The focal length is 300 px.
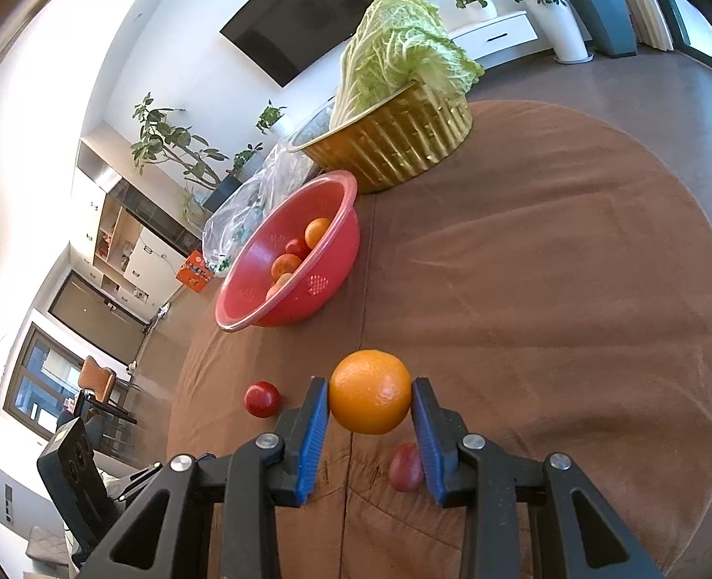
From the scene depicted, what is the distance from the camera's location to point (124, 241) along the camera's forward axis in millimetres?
3122

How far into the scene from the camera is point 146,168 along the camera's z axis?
2316mm

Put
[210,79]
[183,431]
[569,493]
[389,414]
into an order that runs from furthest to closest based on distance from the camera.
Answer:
1. [210,79]
2. [183,431]
3. [389,414]
4. [569,493]

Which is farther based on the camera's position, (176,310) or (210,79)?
(176,310)

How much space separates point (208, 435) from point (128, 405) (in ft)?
15.13

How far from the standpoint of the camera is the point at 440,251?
0.694 ft

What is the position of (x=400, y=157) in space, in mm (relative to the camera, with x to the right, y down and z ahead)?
(44, -138, 284)

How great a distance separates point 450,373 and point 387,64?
0.24 meters

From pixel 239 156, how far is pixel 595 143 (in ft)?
8.03

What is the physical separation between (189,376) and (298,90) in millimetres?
2217

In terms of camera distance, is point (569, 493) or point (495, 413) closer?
point (569, 493)

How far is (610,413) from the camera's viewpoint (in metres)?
0.08

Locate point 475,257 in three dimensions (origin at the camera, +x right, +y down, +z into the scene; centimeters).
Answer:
(8.0, -2.2, 18.6)

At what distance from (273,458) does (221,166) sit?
2792 mm

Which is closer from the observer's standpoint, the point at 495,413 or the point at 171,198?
the point at 495,413

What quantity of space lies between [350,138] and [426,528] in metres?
0.31

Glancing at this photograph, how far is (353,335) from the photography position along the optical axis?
0.22 metres

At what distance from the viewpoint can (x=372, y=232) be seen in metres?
0.29

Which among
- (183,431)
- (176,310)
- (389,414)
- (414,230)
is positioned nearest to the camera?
(389,414)

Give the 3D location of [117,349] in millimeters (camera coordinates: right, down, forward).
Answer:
(-4027, 903, 3702)

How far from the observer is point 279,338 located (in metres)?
0.29

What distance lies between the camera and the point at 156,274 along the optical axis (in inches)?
137.29

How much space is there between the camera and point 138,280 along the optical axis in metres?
3.65
